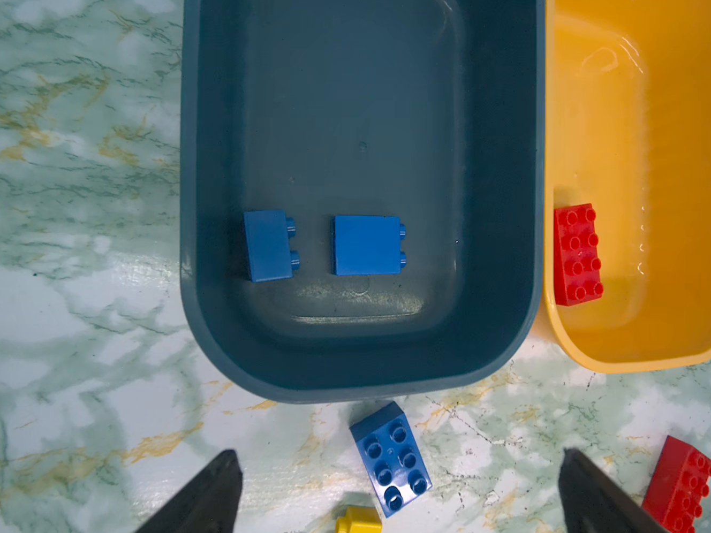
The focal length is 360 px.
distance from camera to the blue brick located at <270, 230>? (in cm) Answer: 17.7 cm
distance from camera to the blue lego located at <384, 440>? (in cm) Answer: 21.0 cm
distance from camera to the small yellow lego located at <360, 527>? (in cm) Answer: 20.8 cm
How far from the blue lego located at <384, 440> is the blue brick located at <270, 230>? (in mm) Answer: 129 mm
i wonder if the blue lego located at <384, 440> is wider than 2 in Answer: Nope
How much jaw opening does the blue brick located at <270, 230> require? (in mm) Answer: 20 mm
